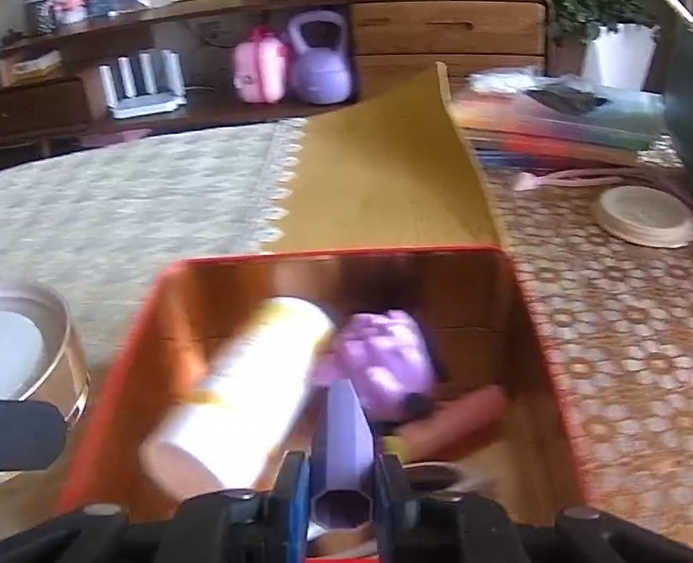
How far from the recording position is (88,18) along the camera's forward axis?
6.177ft

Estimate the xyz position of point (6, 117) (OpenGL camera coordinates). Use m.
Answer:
(-1.143, 0.569, -1.853)

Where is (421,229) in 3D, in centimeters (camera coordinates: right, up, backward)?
(5.5, 3.8, -46.1)

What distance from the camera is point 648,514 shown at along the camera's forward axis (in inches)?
9.59

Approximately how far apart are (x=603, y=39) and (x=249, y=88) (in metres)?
0.978

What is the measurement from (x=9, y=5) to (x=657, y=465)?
2452 millimetres

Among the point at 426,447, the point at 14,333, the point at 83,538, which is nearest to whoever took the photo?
the point at 83,538

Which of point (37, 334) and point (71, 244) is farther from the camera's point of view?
point (71, 244)

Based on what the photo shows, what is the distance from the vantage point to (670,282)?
385 mm

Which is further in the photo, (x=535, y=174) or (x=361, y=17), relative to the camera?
(x=361, y=17)

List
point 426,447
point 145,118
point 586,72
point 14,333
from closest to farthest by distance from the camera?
1. point 14,333
2. point 426,447
3. point 586,72
4. point 145,118

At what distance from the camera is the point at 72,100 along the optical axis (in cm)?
180.3

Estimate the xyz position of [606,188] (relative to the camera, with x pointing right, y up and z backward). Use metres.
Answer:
(0.222, 0.082, -0.503)

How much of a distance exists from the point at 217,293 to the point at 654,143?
39.2 cm

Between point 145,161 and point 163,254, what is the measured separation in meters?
0.215

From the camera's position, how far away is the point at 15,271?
1.538 feet

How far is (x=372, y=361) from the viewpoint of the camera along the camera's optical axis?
27.2cm

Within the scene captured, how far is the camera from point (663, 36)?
4.902 ft

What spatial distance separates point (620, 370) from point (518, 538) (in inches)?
10.91

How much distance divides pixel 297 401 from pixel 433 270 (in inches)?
3.94

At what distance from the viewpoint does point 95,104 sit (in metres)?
1.837

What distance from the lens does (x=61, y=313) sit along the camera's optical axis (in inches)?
7.13
